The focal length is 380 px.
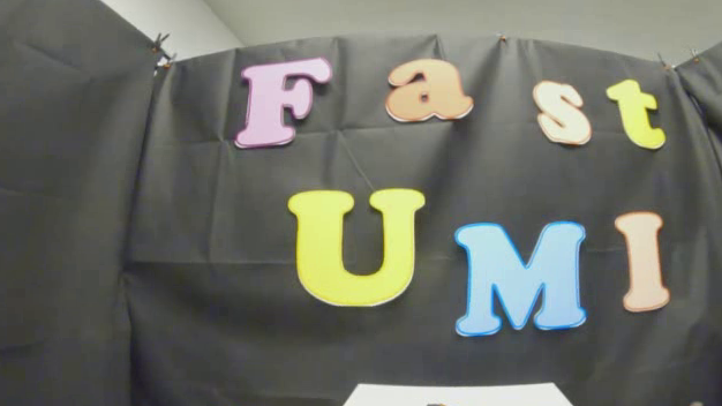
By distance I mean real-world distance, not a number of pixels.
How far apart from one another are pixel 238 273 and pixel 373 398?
1.692 feet

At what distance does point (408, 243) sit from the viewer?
0.94 metres

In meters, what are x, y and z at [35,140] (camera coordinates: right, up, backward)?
(-0.818, 0.224, -0.656)

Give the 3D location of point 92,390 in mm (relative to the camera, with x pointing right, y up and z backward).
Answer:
(-697, -525, -646)

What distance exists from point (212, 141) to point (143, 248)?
430 millimetres

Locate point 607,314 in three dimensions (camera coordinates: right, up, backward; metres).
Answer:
(0.692, -0.320, -0.815)

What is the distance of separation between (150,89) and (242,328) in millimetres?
1002

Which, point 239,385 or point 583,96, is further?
point 583,96

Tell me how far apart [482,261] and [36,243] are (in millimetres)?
1129

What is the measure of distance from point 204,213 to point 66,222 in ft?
1.32

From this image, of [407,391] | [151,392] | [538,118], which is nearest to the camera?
[407,391]

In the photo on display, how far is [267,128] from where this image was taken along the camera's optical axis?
110.5cm

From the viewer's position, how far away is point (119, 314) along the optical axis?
0.83 metres

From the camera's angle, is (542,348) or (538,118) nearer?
(542,348)

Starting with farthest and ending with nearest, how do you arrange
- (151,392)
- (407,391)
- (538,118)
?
(538,118)
(151,392)
(407,391)

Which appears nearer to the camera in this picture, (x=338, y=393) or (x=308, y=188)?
(x=338, y=393)

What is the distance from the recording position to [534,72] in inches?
43.81

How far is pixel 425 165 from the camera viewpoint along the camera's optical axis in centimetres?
101.5

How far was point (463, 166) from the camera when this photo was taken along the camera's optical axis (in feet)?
3.29

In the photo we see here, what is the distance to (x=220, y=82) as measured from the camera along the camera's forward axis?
117.6 cm

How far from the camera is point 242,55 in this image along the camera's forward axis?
1.25 metres

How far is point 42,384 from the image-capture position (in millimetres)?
510

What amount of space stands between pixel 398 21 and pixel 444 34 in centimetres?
163.7
